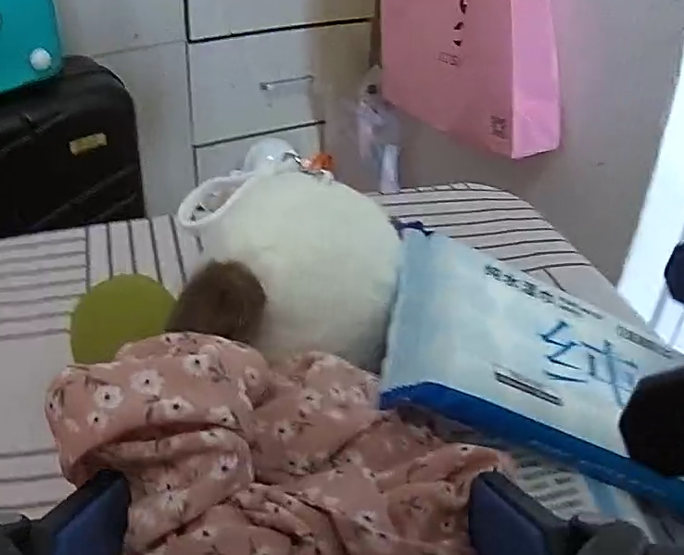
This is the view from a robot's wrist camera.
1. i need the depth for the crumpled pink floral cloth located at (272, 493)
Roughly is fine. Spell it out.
Fourteen centimetres.
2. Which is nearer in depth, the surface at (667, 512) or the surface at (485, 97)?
The surface at (667, 512).
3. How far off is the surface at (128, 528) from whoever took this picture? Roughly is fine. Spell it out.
Thirteen centimetres.
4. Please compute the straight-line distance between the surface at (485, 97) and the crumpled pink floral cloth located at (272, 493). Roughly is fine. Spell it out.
Seventy-seven centimetres.
